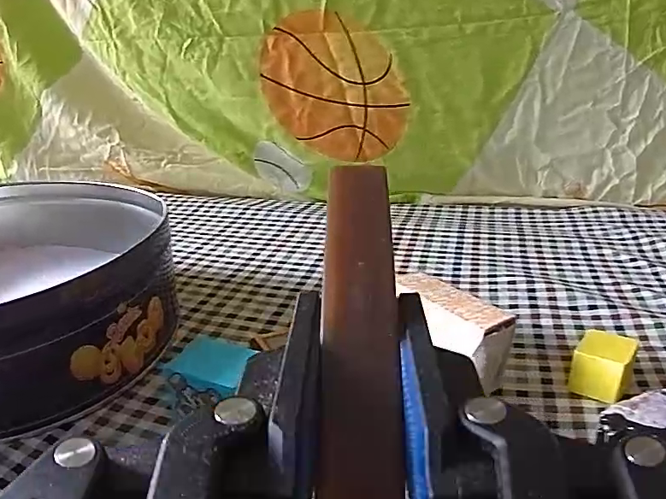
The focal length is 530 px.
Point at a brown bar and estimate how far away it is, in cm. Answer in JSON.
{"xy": [358, 493], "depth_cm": 7.9}
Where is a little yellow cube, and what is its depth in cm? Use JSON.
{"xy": [601, 366], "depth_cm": 22.5}
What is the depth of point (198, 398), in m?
0.211
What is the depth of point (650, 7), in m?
0.472
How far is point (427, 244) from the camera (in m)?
0.455
